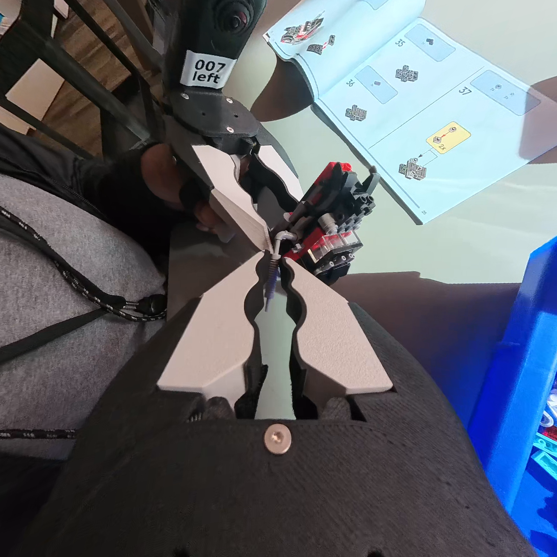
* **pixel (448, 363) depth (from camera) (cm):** 17
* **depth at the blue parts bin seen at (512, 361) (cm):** 13
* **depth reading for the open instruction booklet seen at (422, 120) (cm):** 22
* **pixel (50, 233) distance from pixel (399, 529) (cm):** 32
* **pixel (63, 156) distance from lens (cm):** 32
